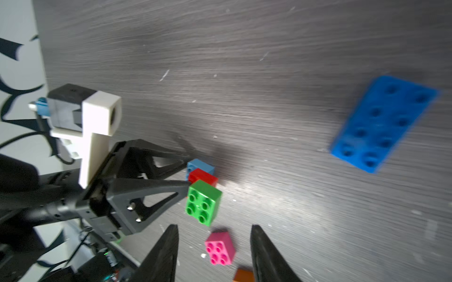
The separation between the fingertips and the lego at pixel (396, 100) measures 146mm.
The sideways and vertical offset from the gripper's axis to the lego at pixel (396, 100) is 122mm to the right and 63mm up.
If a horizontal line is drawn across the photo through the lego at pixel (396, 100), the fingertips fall below it.
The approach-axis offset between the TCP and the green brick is 58mm.
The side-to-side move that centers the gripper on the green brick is 16mm to the left.
